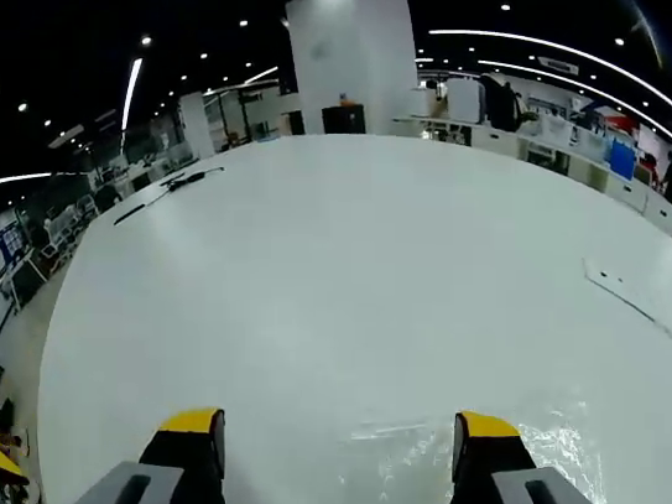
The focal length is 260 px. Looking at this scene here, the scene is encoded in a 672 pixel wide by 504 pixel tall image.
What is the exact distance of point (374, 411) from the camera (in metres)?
0.132

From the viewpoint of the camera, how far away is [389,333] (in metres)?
0.183

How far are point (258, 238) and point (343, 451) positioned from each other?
278 millimetres

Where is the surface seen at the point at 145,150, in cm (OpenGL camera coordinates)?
(-389.3, 224.6, -402.4)

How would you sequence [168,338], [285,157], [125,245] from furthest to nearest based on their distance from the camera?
1. [285,157]
2. [125,245]
3. [168,338]

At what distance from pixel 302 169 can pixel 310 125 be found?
6.051 ft

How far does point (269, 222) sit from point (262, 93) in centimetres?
557.4

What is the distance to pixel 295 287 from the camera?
0.240m

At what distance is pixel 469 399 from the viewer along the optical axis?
0.128 meters

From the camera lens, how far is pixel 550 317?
0.167m

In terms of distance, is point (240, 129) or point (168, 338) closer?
point (168, 338)

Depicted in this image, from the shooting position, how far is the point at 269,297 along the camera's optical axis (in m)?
0.231

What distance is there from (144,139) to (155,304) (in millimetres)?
5894

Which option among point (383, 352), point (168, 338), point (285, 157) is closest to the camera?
point (383, 352)

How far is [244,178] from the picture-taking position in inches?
25.26

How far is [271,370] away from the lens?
16.5 centimetres

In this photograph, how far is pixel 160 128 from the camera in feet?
13.605

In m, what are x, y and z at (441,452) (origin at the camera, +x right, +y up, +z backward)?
(0.059, -0.109, -0.103)

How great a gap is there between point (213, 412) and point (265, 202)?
0.413m

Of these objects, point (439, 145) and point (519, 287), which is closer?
point (519, 287)

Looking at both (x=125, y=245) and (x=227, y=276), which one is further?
(x=125, y=245)

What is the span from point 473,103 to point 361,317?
206.4 centimetres

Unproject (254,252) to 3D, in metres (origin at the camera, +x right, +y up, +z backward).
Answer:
(-0.099, 0.001, -0.305)
